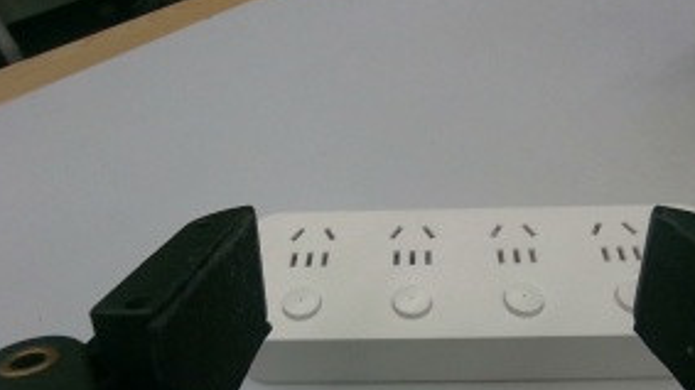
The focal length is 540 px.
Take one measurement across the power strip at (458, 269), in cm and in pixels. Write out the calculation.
Real span ≈ 7.2 cm
Edge pixels: (457, 211), (460, 378)
Apparent span = √((460 − 457)² + (378 − 211)²) = 167 px
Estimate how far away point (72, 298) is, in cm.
25.4
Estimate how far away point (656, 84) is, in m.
0.355
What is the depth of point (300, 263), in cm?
21.8
